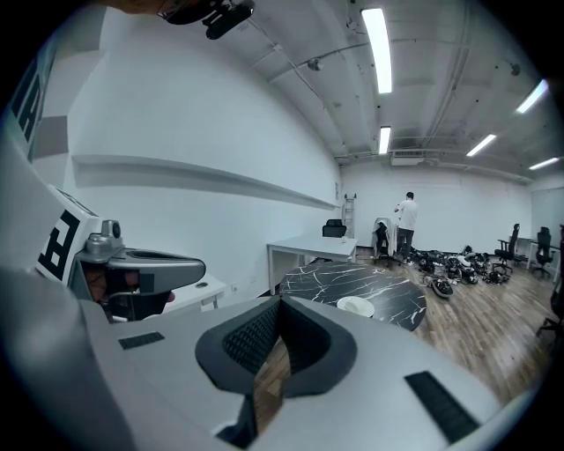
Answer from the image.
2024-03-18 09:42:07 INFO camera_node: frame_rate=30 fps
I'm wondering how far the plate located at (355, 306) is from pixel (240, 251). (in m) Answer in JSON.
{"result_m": 1.16}
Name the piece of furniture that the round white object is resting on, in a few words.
The dark marble-patterned table
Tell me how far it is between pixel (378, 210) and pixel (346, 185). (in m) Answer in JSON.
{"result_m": 1.39}
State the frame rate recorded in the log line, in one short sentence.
The recorded frame rate is 30 fps.
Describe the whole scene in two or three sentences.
A wide-angle view shows a large room with white walls, a wood-look floor and long lights on the ceiling. A dark table with white veining stands near the grey gripper in the foreground, with a white table behind it. Farther back, a person in a white top stands near a pile of dark items on the floor, and black office chairs are on the right.
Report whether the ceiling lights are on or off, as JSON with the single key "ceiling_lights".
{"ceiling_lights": "on"}
